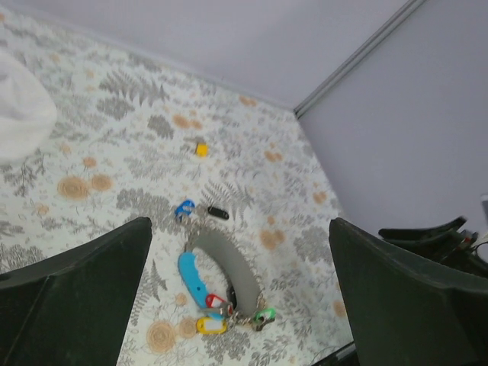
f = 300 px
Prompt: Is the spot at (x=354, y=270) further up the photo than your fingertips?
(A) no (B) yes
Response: (A) no

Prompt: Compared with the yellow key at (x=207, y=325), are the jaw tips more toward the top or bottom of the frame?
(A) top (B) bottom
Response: (A) top

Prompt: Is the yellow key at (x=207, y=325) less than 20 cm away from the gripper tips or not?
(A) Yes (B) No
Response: (B) No

